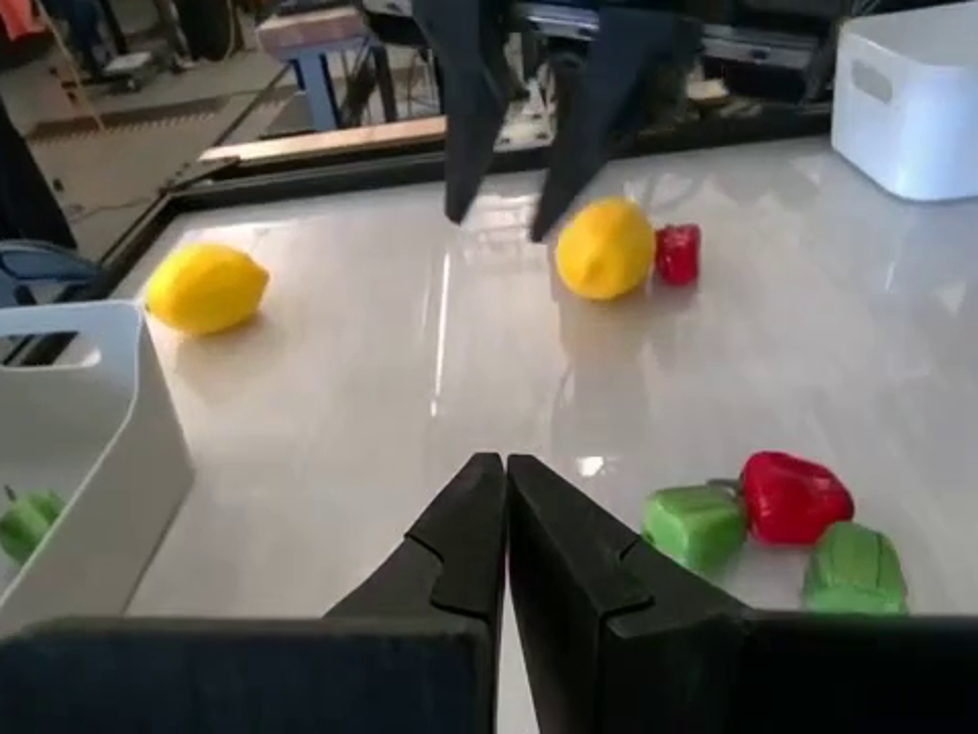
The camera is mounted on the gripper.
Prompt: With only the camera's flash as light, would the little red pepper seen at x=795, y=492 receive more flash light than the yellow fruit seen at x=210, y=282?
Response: Yes

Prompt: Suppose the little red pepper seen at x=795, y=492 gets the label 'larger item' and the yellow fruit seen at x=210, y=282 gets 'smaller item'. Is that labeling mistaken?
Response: Yes

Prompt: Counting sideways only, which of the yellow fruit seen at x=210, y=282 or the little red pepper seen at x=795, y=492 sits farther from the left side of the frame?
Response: The little red pepper

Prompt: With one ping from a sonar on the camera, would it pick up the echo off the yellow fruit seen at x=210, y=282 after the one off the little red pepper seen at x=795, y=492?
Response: Yes

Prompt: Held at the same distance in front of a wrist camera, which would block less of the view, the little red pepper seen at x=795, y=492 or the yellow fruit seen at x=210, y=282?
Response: The little red pepper

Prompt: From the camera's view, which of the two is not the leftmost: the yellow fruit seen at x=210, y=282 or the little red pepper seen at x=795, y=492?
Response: The little red pepper

